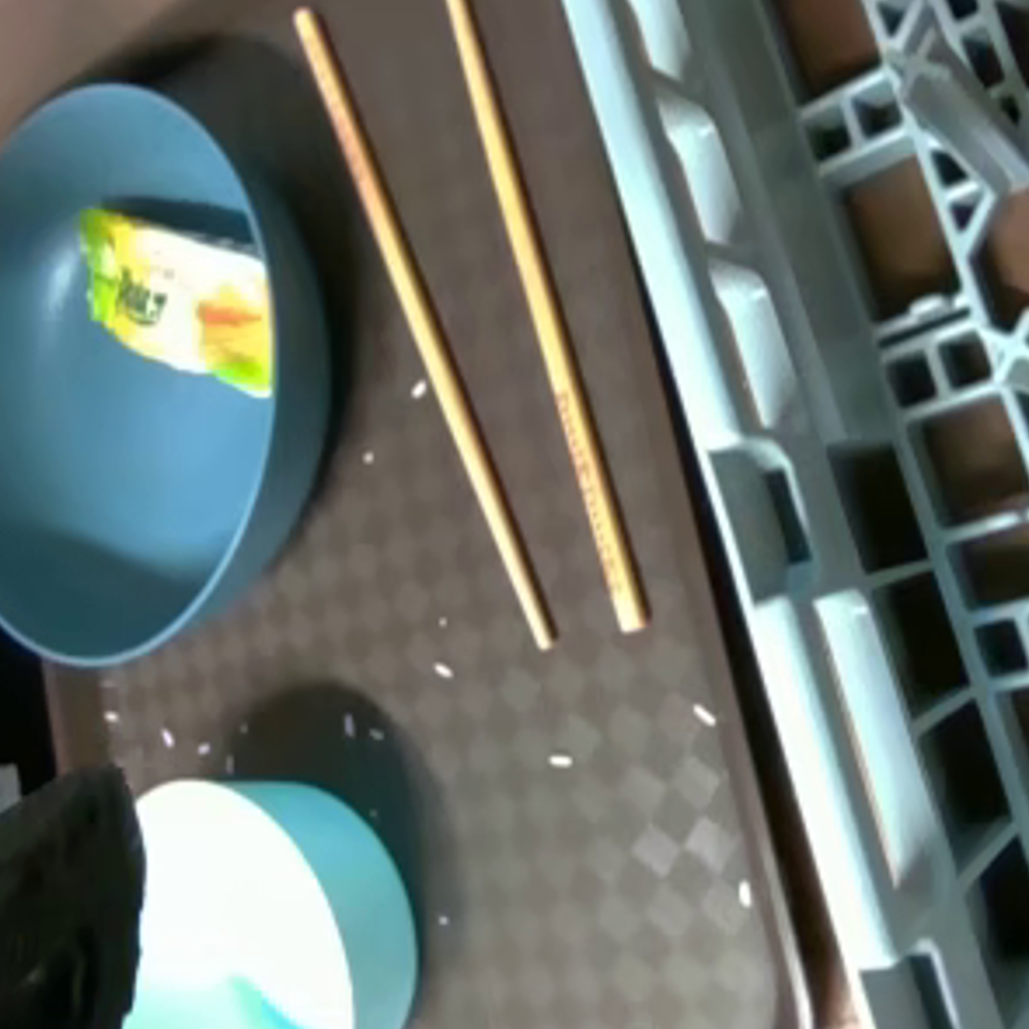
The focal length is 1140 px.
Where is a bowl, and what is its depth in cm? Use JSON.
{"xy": [120, 469], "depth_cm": 45.2}
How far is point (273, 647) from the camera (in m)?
0.408
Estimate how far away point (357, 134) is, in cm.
38.6
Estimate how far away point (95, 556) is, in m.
0.442
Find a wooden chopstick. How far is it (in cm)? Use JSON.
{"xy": [406, 284], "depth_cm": 37.1}
